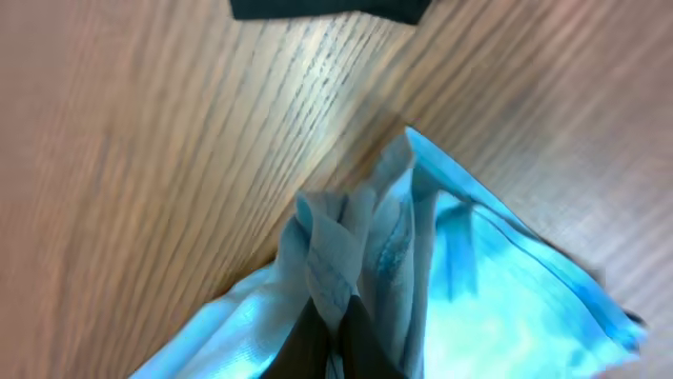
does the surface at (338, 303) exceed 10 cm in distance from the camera No
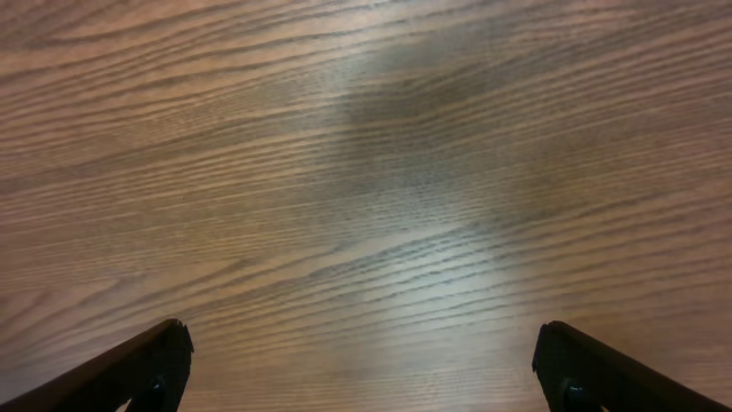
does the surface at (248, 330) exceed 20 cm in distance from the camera Yes
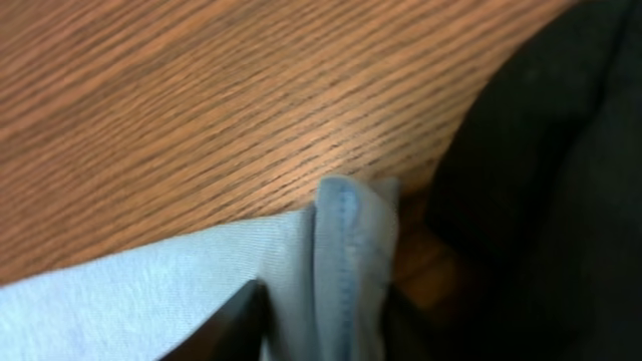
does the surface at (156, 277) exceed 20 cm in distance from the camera No
